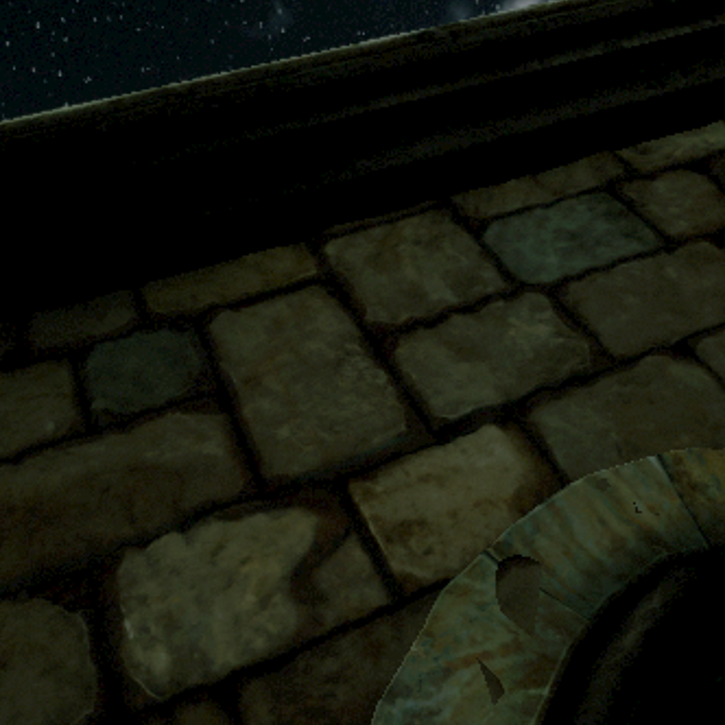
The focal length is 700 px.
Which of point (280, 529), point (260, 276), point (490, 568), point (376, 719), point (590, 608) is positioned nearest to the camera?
point (376, 719)

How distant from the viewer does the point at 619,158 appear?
2.00 metres

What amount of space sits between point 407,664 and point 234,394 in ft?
2.25

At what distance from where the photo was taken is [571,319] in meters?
1.54

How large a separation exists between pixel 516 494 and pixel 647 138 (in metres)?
1.34

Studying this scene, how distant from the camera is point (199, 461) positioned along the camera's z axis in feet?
4.30

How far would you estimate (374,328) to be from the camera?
61.4 inches

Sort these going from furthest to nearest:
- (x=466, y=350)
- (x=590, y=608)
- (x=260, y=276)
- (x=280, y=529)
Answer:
(x=260, y=276) → (x=466, y=350) → (x=280, y=529) → (x=590, y=608)

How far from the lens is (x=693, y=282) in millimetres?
1581

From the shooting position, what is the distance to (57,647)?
106cm

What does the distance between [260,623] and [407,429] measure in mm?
460

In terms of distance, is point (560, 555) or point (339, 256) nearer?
point (560, 555)

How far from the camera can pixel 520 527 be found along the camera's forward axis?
3.74 ft

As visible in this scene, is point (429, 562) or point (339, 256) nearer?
point (429, 562)

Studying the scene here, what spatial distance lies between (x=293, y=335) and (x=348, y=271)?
24 cm

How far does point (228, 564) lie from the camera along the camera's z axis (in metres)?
1.14

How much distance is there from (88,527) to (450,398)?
70 centimetres

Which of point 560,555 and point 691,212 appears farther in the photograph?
point 691,212

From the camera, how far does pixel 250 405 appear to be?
55.6 inches

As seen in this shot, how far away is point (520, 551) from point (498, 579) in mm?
67

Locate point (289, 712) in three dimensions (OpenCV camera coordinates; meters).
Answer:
(-0.11, 0.51, 0.95)

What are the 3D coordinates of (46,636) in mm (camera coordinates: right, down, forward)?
(-493, 433, 1076)

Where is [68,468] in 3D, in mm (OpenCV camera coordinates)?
(-546, 206, 1330)
